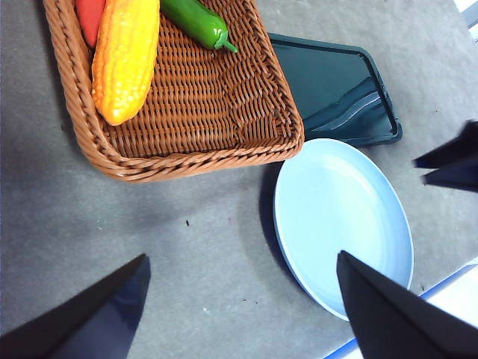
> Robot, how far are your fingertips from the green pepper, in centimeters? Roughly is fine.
about 29 cm
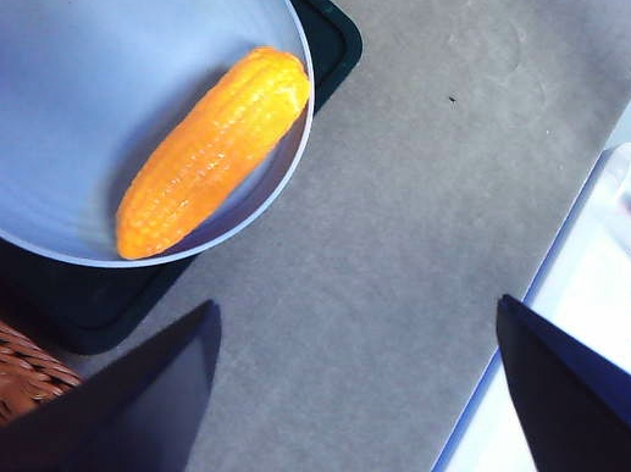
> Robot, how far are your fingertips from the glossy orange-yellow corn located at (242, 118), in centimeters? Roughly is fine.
about 20 cm
